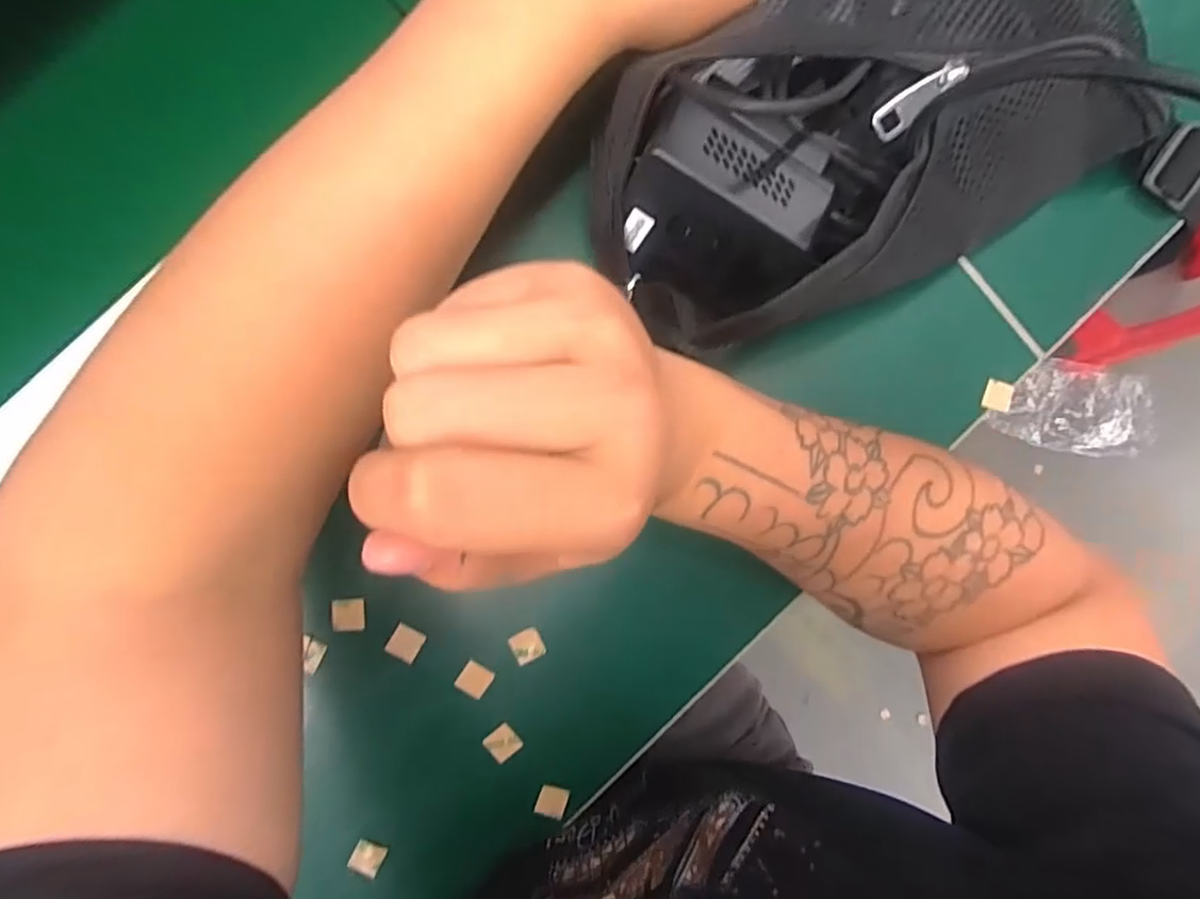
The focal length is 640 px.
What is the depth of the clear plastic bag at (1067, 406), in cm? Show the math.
Endpoints: (984, 392), (1153, 428)
Physical span ≈ 29.8 cm
Apparent span = sqrt((1153 - 984)^2 + (428 - 392)^2) = 173 px
Depth = focal length * physical span / apparent span = 640 * 29.8 / 173 = 110.2 cm
